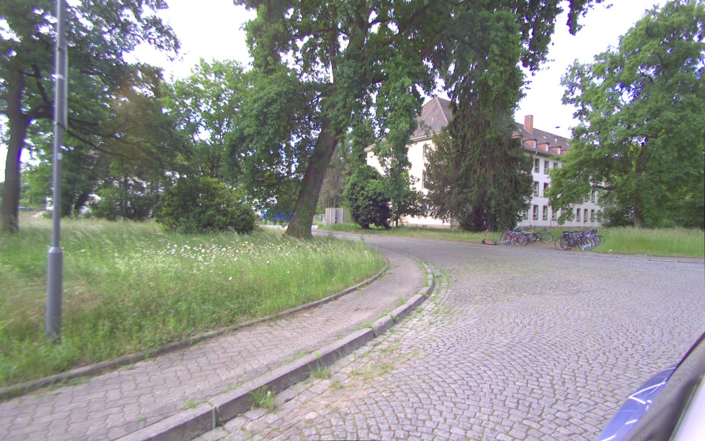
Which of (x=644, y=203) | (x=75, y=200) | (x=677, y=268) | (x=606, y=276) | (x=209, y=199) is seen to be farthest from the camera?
(x=75, y=200)

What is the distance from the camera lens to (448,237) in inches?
1111

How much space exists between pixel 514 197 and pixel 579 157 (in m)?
13.3

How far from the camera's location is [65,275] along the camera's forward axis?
469cm

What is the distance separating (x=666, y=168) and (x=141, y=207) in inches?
2105

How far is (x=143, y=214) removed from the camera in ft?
131

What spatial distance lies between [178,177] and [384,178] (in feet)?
44.8

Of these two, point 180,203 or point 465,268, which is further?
point 180,203

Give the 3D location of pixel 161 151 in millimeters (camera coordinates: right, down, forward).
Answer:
(-10967, -3693, 21453)

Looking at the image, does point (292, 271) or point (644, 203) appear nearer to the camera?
point (292, 271)

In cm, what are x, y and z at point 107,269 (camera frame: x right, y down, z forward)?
(-340, 72, 515)

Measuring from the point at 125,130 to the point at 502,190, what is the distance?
27.3 m

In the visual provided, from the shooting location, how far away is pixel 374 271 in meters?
9.37

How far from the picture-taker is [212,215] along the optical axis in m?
21.5

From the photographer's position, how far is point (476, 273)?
35.0 ft

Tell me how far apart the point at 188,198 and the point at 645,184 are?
39003 millimetres

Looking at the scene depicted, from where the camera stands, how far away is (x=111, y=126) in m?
19.7

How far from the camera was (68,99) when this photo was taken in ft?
12.2

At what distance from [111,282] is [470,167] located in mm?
29433

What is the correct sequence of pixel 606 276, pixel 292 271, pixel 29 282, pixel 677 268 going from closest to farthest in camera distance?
pixel 29 282 → pixel 292 271 → pixel 606 276 → pixel 677 268

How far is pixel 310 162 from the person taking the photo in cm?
1786

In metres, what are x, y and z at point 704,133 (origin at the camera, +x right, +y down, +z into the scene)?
(30.60, -6.78, 31.24)

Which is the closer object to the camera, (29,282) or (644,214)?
(29,282)
